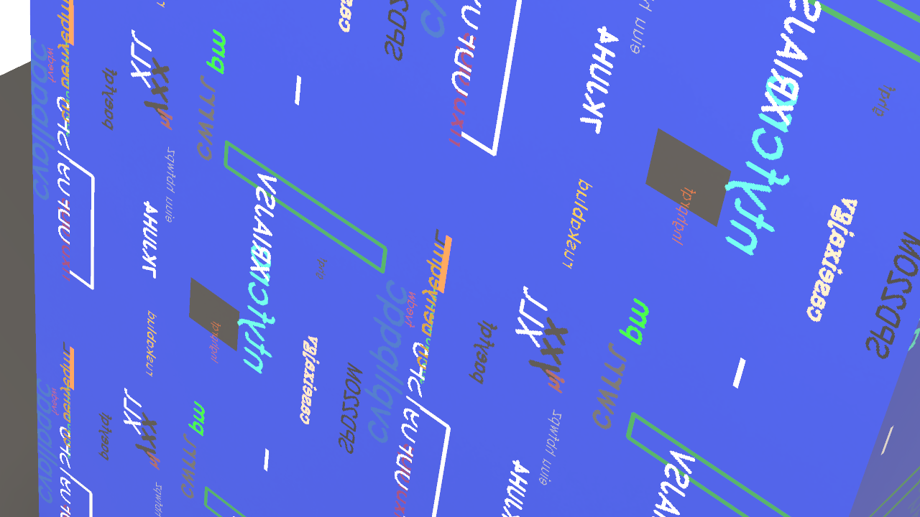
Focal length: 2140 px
Q1. If you measured from the camera, would the point at (44, 120) or the point at (877, 89) be closer?
A1. The point at (877, 89).

Q2. Depth to the point at (671, 57), please. [cm] A rough figure will do. Write numbers in words.
A2. Thirty centimetres.

Q3. Find the depth of the point at (346, 480). [cm] A rough figure will do. Write numbers in words.
A3. Forty-one centimetres.

Q4. What depth would a depth sensor at the camera report for the point at (274, 100)? [cm] A rough figure will do. Write numbers in words.
A4. Thirty-seven centimetres.

Q5. Which is at less depth: the point at (214, 407) or the point at (29, 248)?
A5. The point at (214, 407).

Q6. Find the distance between the point at (671, 57) and the point at (274, 100). [cm] A rough figure will do. Write numbers in words.
A6. Nine centimetres.

